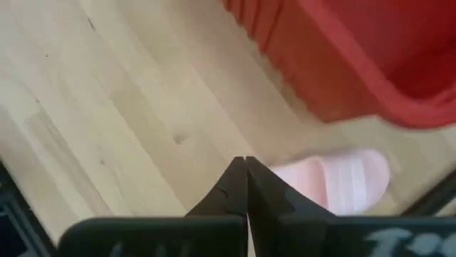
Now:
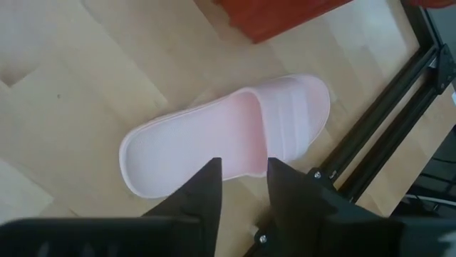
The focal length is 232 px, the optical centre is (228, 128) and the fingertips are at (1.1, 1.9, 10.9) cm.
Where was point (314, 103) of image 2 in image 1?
[373, 172]
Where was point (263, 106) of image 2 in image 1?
[326, 170]
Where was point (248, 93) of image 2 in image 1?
[316, 160]
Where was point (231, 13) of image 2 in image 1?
[308, 103]
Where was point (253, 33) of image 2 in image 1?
[324, 117]
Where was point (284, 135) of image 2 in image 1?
[342, 193]
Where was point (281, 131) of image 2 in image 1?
[340, 190]
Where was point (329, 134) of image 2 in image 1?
[393, 199]
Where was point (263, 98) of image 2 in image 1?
[326, 165]
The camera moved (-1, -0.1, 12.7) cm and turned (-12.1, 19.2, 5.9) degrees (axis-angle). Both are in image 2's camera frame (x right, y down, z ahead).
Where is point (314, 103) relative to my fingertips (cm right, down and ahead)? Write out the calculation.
Match in image 1: (373, 172)
Lens distortion: small
Without the rotation = (373, 172) rotated by (12.1, -19.2, -5.9) degrees = (281, 110)
Shift in x = 281 - 314 = -33 px
Pixels from centre = 281 - 228 = 53 px
Depth = (focal length * move right - pixels from centre * move ahead) / shift = (232 * (-1) - 53 * 12.7) / (-33) = (-232 - 673.1) / (-33) = -905.1 / (-33) = 27.4 cm
Right of the camera = (x - centre x) * depth / focal length = (314 - 228) * 27.4 / 232 = 10.2 cm
Down from the camera = (y - centre y) * depth / focal length = (103 - 128) * 27.4 / 232 = -3.0 cm
From the fingertips = (right, down, depth) - fingertips = (10.2, -3.0, 27.4) - (1.1, 1.9, 10.9) = (9.1, -4.9, 16.5) cm
Is that point where the fingertips would close? no
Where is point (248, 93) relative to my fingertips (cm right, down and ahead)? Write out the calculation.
Match in image 1: (316, 160)
Lens distortion: small, but the point shifts too little to triangulate reliably
Depth by eye ~ 24.6 cm
Right of the camera = (x - centre x) * depth / focal length = (248 - 228) * 24.6 / 232 = 2.1 cm
Down from the camera = (y - centre y) * depth / focal length = (93 - 128) * 24.6 / 232 = -3.7 cm
From the fingertips = (right, down, depth) - fingertips = (2.1, -3.7, 24.6) - (1.1, 1.9, 10.9) = (1.0, -5.6, 13.7) cm
Is that point where the fingertips would close? no
